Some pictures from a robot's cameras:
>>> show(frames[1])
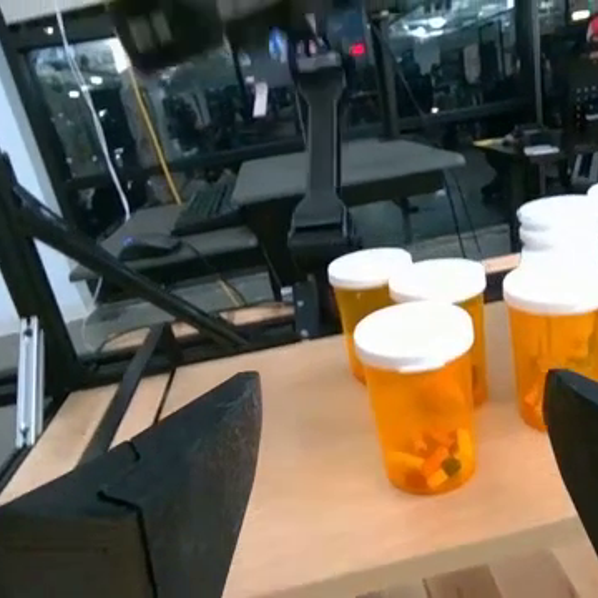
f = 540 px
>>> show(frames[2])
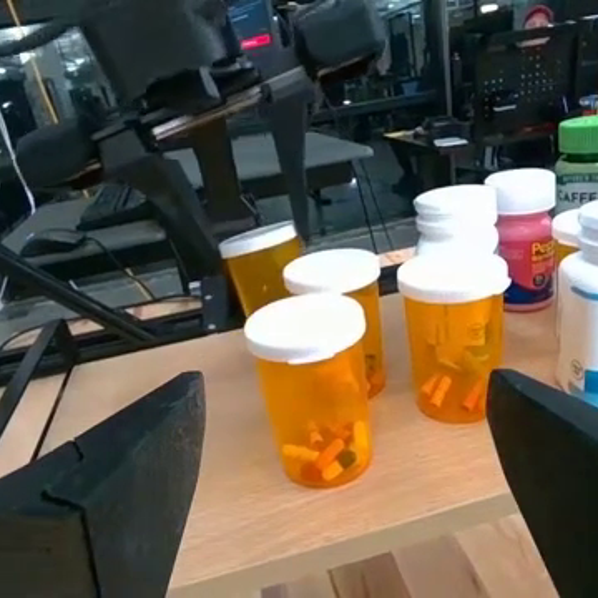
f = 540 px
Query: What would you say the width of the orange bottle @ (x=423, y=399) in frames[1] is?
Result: roughly 3.9 centimetres
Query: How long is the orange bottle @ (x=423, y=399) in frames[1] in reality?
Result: roughly 7.6 centimetres
